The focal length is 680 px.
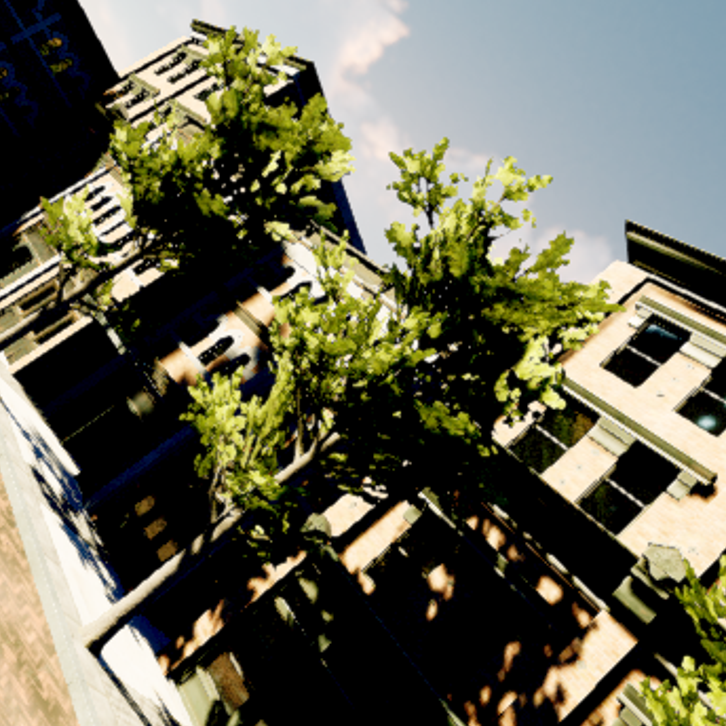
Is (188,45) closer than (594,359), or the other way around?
(594,359)

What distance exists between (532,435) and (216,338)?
8.91 metres

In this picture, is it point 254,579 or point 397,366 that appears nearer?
point 397,366

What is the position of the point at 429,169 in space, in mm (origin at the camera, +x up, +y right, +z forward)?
(3435, 1154, 11651)

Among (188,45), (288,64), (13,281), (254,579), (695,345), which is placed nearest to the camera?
(254,579)

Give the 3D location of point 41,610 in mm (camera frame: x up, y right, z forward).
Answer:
(-3617, -4809, 10274)

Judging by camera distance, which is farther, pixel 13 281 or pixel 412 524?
pixel 13 281

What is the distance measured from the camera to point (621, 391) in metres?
15.5

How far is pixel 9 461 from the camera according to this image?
41.8 feet

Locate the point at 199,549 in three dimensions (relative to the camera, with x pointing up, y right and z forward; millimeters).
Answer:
(-2959, -2694, 11316)

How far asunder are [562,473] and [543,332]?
489 cm

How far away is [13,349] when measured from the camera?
18.7 meters

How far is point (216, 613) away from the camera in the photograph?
14.3 m

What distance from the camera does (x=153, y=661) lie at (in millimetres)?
13690

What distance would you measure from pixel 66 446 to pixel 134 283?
4807 millimetres

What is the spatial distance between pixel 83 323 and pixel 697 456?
1520 centimetres

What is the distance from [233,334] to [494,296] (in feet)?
32.1

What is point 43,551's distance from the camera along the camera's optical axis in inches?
451

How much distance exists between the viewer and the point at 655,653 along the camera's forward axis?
12244 millimetres

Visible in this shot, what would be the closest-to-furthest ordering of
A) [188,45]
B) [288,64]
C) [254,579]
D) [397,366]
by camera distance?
1. [397,366]
2. [254,579]
3. [288,64]
4. [188,45]

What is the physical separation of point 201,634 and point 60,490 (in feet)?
14.5

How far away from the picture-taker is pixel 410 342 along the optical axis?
11046 mm

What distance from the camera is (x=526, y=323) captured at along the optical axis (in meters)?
11.2
